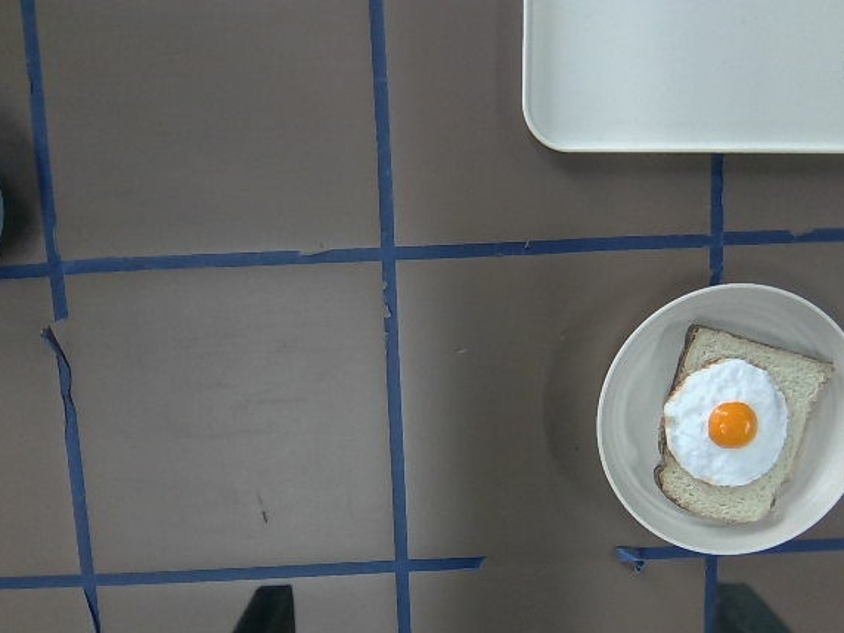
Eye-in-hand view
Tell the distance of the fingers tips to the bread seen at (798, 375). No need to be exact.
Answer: Something like 16 in.
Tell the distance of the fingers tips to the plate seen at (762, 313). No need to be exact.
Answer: Something like 16 in.
